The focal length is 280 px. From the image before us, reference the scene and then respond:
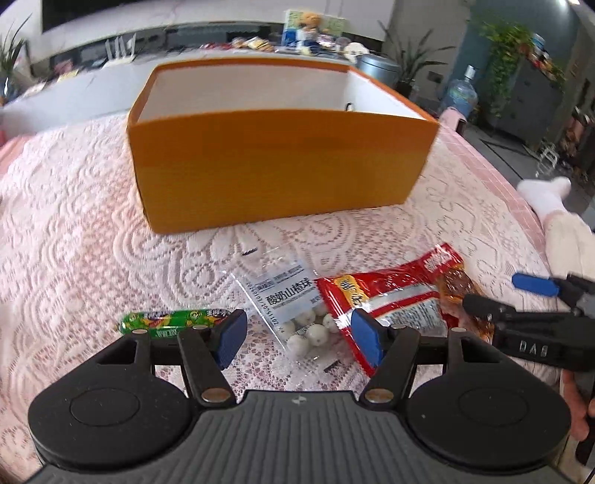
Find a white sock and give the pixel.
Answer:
(547, 194)

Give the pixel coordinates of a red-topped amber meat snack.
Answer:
(461, 290)

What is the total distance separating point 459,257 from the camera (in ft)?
0.86

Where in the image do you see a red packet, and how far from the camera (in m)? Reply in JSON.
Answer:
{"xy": [387, 294], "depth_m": 0.193}

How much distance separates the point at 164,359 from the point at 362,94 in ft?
1.31

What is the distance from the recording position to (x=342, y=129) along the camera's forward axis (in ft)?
0.69

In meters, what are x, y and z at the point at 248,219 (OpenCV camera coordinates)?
(-0.049, -0.029, 0.256)

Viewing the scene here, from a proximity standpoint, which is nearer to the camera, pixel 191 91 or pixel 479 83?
pixel 191 91

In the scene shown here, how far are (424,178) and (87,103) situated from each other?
177.8 centimetres

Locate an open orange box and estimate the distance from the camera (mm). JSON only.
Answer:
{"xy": [283, 164], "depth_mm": 221}

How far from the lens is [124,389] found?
5.4 centimetres

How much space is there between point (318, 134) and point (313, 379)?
0.602 ft

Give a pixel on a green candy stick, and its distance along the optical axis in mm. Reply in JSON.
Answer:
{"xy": [171, 320], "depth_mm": 167}

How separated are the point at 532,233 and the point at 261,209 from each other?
45.3 centimetres

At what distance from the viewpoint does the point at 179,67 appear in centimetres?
27.8

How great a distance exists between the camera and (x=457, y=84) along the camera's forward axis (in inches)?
69.28

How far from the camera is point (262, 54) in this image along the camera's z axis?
127.0cm

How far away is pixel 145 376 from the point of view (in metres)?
0.06

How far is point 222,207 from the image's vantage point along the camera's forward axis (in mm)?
236

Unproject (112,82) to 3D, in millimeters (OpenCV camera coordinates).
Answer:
(-1063, -941, 1081)

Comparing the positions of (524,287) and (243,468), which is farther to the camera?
(524,287)

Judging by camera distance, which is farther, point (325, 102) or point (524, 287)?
point (325, 102)
